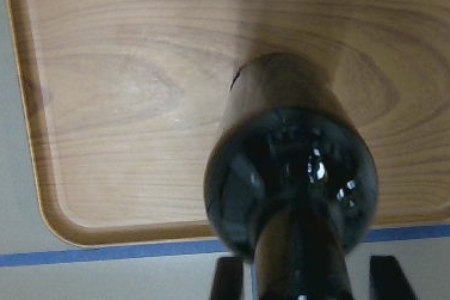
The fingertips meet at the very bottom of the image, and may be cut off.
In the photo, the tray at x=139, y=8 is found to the left of the gripper.
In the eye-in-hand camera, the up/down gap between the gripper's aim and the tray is 3.5 inches up.
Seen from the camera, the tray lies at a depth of 14.1 inches.
